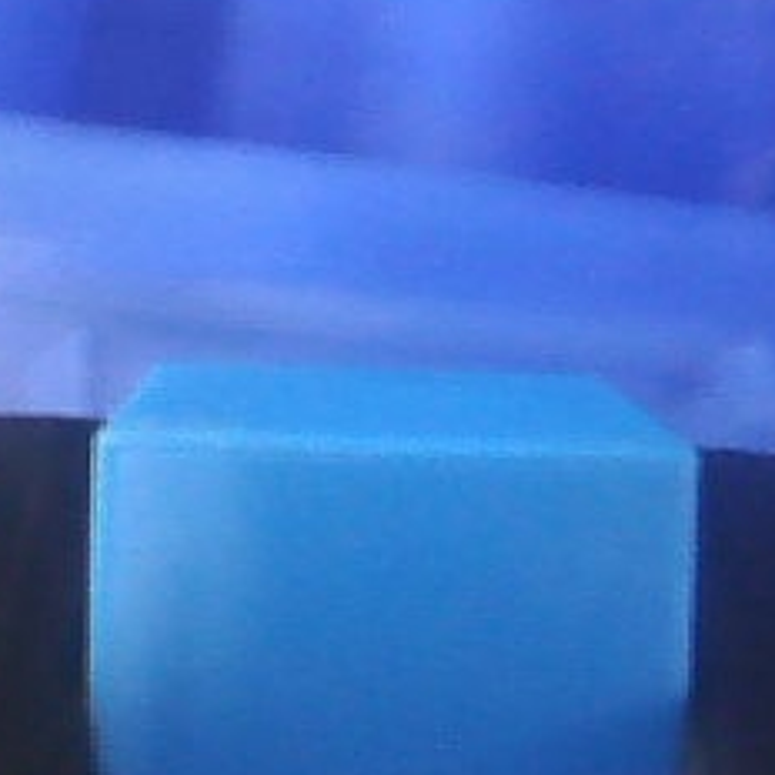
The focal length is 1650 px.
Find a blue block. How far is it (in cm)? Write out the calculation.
Pixel: (392, 596)
Edges: (95, 701), (679, 718)
Apparent span = sqrt((679 - 95)^2 + (718 - 701)^2) = 584 px
Real span ≈ 3.4 cm
Distance from the camera = focal length * real span / apparent span = 1650 * 3.4 / 584 = 9.6 cm
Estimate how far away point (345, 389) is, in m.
0.112
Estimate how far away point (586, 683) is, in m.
0.097
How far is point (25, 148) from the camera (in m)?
0.180
